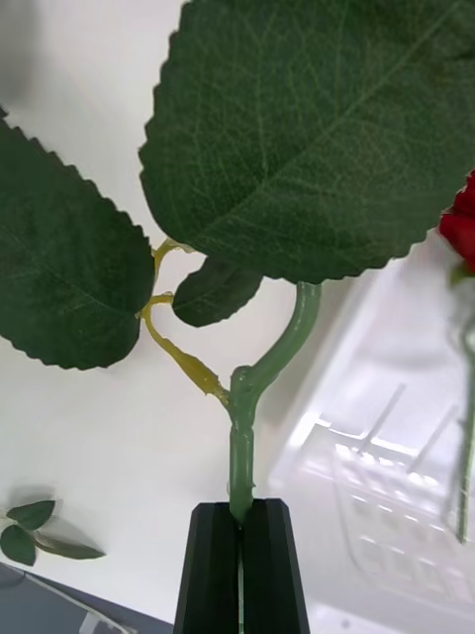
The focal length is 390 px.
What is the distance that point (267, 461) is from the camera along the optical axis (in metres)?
0.348

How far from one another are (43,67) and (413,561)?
1.471 ft

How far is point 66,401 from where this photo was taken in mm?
346

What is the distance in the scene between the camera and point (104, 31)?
0.820 ft

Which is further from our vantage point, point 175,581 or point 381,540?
point 175,581

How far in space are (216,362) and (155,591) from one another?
286 mm

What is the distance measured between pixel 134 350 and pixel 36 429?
0.433 ft

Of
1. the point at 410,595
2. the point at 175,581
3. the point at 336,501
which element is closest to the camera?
the point at 410,595

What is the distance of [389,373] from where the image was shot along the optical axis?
30.2cm

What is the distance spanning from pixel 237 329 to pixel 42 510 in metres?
0.268

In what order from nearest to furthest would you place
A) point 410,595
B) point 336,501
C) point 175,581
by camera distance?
1. point 410,595
2. point 336,501
3. point 175,581

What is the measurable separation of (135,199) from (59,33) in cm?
11.3

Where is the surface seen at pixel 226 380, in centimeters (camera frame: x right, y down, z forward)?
(-0.5, 5.2, 32.6)

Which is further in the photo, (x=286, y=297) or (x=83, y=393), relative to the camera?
(x=83, y=393)

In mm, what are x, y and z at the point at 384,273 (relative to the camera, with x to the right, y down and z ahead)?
(96, -28, 246)

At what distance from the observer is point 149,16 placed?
24.5cm

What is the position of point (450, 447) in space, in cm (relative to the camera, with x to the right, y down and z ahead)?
(18.0, 10.6, 31.8)

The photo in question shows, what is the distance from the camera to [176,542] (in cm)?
39.0

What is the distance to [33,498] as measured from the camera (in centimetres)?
38.8

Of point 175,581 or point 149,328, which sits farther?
point 175,581

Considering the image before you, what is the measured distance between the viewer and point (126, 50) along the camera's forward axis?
0.252 m

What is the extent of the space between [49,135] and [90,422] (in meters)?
0.237

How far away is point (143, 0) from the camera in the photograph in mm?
243
